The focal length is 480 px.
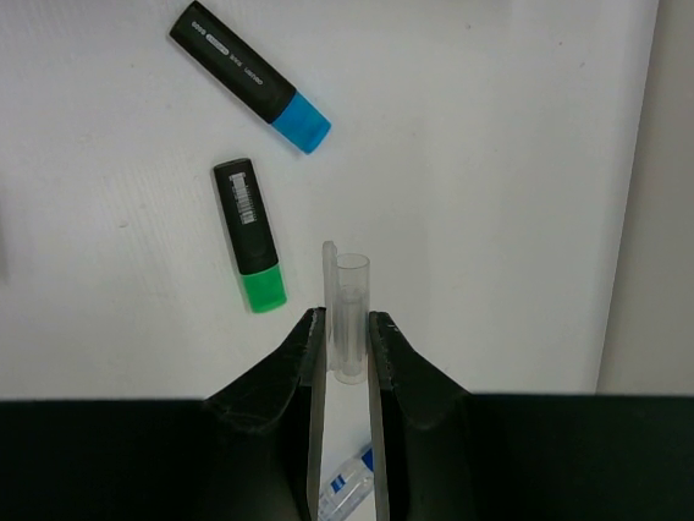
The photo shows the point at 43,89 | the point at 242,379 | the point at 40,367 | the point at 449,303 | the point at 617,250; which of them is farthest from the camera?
the point at 617,250

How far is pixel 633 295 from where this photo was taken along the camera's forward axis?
0.541 meters

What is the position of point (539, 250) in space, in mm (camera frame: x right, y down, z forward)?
(188, -10, 468)

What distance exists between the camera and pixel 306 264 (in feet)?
1.151

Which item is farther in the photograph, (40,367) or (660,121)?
(660,121)

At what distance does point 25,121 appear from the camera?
0.242 meters

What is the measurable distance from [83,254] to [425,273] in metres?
0.256

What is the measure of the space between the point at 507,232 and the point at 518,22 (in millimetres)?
175

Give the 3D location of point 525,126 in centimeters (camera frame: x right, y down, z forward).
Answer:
(15.0, -11.2, 40.0)

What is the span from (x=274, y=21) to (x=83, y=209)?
0.506ft

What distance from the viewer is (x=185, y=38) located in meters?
0.254

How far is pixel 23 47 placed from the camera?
0.756ft

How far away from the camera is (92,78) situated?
0.814 feet

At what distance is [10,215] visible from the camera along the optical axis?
10.01 inches

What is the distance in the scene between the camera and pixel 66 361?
0.975ft

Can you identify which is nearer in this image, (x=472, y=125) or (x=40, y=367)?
(x=40, y=367)

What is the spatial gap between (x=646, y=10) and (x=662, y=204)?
0.602 ft

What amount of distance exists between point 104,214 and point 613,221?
48.3 centimetres

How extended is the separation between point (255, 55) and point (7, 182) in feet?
0.487

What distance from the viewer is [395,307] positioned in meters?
0.408

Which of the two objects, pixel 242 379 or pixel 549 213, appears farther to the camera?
pixel 549 213

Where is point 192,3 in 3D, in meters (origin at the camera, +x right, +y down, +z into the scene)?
(-0.082, -0.136, 0.250)

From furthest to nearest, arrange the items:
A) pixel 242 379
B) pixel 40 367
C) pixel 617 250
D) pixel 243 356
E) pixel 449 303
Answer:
pixel 617 250 > pixel 449 303 > pixel 243 356 > pixel 40 367 > pixel 242 379
